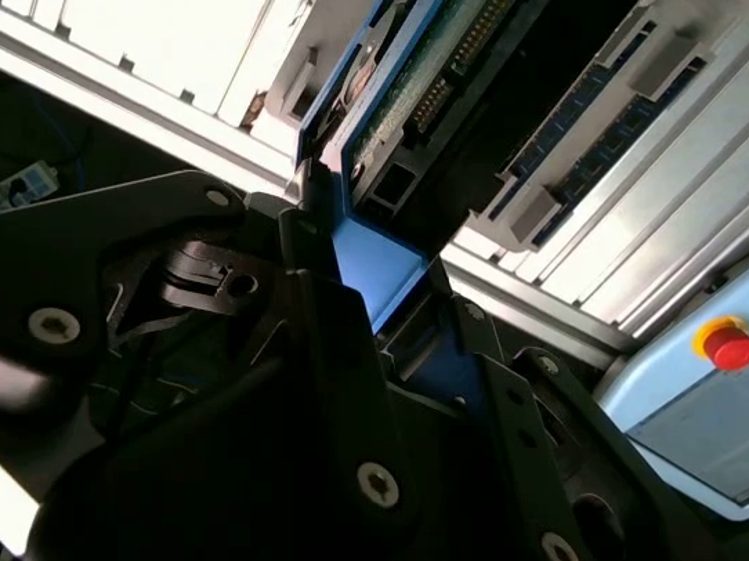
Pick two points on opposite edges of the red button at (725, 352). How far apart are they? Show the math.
Physical span ≈ 2.8 cm
Edge pixels: (714, 364), (745, 333)
Span in pixels = √((745 − 714)² + (364 − 333)²) = 44 px
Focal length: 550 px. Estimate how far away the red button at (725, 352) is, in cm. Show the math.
Depth = focal length × physical span / span in pixels = 550 × 2.8 / 44 = 35.0 cm
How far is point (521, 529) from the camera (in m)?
0.069
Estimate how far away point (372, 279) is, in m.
0.131
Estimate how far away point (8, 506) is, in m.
0.062
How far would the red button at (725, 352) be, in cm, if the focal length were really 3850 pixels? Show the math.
Depth = focal length × physical span / span in pixels = 3850 × 2.8 / 44 = 245.0 cm
